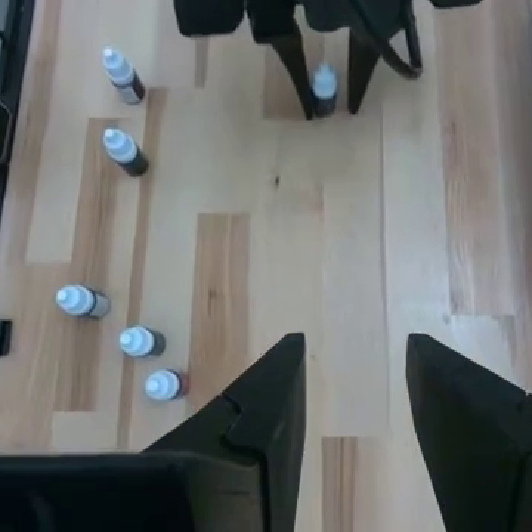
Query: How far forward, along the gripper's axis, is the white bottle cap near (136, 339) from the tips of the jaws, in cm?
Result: 15.8 cm
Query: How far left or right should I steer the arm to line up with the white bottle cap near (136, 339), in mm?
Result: left 115 mm
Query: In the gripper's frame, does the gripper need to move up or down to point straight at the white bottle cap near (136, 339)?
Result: down
